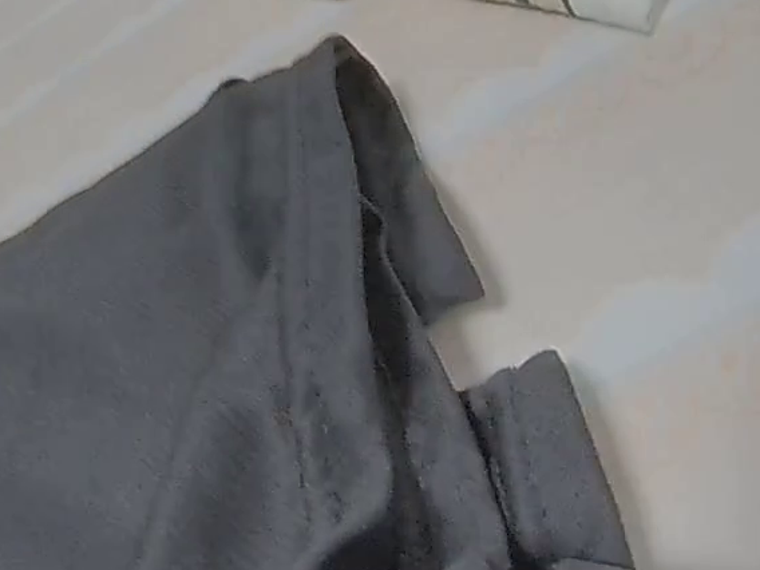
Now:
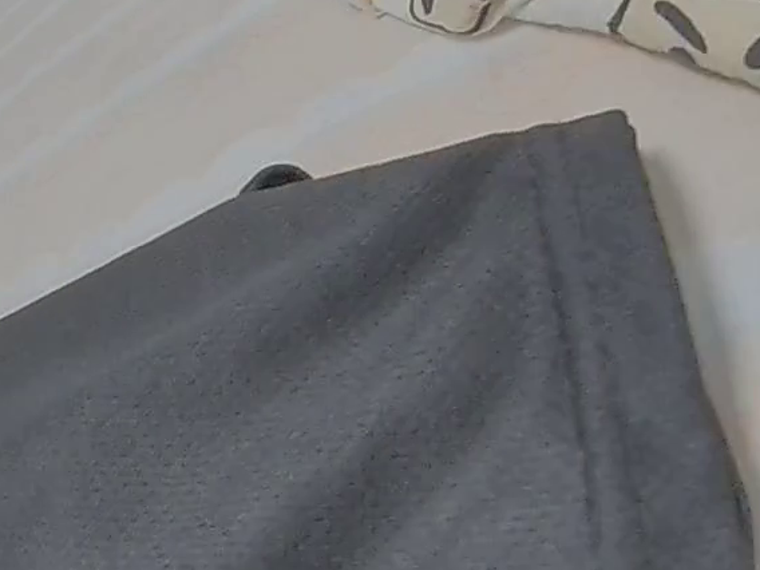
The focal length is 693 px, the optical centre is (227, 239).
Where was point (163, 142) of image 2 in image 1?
[122, 93]
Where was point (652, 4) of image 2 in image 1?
out of view
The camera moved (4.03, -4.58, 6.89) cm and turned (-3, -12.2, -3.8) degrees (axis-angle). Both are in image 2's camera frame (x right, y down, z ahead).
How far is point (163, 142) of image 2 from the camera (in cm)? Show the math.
In image 1: (122, 93)
Lens distortion: small
With the camera's turn undone = (122, 93) rotated by (3, 12.2, 3.8) degrees = (281, 54)
Shift in x = 281 - 163 = 118 px
Pixels from centre = 281 - 227 = 54 px
Depth = (focal length * move right - pixels from centre * move ahead) / shift = (693 * 4.03 - 54 * 6.89) / 118 = (2792.79 - 372.06) / 118 = 2420.73 / 118 = 20.5 cm
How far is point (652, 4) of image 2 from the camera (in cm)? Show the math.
In image 1: out of view, so can't triangulate
Depth: about 10.2 cm
